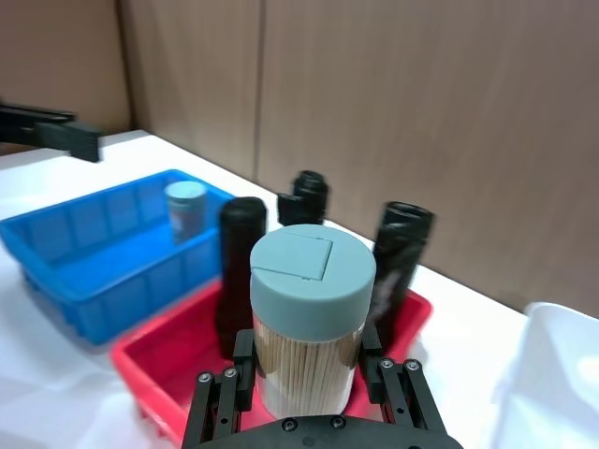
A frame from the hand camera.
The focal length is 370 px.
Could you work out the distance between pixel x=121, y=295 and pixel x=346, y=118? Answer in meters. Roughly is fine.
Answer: The distance is about 0.38 m.
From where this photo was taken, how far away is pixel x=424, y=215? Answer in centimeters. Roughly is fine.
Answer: Pixel x=424, y=215 sits about 32 cm away.
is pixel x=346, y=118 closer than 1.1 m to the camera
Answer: Yes.
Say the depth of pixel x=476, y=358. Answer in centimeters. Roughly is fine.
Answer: Looks like 40 cm.
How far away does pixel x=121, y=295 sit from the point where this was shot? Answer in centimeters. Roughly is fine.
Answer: It's roughly 35 cm from the lens.
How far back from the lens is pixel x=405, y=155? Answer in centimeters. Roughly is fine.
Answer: Close to 50 cm.
